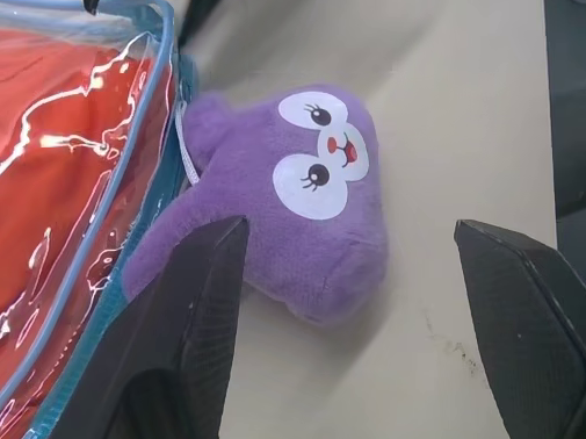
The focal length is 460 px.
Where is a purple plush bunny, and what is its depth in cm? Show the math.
Location: (290, 163)
Opposite edges: (253, 285), (276, 98)
Apparent size = √((276 − 253)² + (285 − 98)²) = 188 px
Physical size ≈ 6.9 cm
Depth = focal length × physical size / apparent size = 460 × 6.9 / 188 = 16.9 cm
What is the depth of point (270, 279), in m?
0.152
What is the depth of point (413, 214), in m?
0.192
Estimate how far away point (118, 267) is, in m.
0.162
